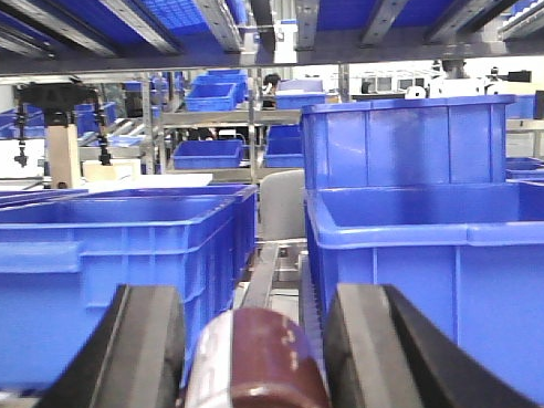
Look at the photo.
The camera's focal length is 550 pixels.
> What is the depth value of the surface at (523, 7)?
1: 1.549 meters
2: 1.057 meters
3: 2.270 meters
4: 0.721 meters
2
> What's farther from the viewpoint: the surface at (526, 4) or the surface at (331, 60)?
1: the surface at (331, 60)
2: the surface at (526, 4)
1
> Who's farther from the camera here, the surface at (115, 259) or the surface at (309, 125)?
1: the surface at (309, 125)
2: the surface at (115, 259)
1
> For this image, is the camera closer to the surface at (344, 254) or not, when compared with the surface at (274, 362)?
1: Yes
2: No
2
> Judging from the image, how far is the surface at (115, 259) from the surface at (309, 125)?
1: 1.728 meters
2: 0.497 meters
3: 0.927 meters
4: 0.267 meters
2
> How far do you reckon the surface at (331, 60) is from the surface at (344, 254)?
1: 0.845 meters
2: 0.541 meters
1
